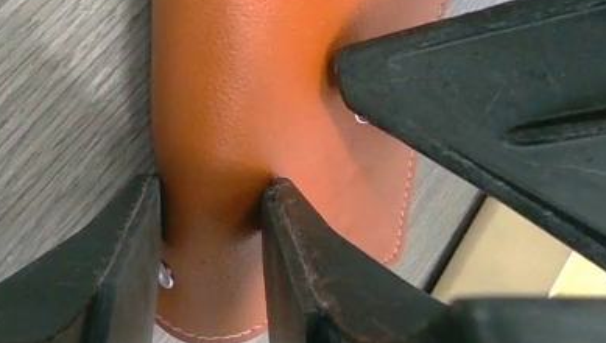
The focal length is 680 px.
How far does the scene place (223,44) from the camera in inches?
4.89

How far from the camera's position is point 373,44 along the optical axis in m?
0.132

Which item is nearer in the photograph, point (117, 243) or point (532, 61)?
point (117, 243)

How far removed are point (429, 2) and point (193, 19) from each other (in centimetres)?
6.1

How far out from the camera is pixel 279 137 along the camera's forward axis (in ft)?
0.460

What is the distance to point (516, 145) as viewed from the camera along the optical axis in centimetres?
12.5

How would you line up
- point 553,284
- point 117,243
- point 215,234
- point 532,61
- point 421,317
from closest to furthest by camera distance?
1. point 421,317
2. point 117,243
3. point 532,61
4. point 215,234
5. point 553,284

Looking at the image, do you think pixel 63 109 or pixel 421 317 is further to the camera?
pixel 63 109

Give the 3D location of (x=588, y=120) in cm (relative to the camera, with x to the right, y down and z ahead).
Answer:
(4.7, -0.9, 11.8)

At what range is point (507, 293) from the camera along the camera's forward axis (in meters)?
0.279

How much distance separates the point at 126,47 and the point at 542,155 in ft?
0.272

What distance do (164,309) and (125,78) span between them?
2.08 inches

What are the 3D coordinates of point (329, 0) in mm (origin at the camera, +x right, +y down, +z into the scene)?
(5, -34, 132)

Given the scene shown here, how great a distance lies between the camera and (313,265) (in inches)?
3.72

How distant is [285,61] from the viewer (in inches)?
5.19

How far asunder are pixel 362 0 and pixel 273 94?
27 mm

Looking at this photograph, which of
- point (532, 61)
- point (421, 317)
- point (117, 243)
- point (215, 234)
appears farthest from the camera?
point (215, 234)

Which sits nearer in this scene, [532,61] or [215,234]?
[532,61]

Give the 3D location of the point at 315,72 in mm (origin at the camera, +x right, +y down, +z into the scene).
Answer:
(2, -20, 139)

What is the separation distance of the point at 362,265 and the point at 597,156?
50mm

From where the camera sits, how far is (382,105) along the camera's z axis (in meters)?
0.134

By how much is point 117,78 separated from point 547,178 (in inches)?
3.37

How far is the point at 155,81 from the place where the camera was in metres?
0.136
